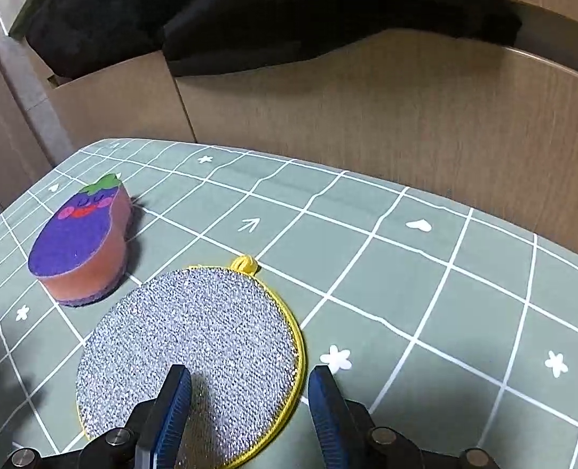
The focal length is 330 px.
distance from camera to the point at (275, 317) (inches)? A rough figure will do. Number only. 6
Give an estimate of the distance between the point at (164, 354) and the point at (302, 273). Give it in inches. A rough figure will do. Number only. 3
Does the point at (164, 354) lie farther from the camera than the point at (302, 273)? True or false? false
